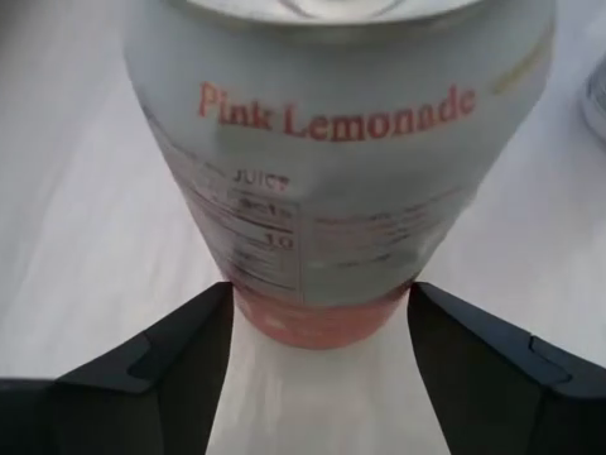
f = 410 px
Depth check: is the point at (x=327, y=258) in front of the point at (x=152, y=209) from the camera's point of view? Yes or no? Yes
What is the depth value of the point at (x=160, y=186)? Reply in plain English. 17.3 centimeters from the camera.
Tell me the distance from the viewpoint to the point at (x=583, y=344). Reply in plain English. It's about 14.5 centimeters away.
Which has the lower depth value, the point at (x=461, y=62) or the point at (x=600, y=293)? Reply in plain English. The point at (x=461, y=62) is in front.
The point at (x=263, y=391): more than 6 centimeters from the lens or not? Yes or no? Yes
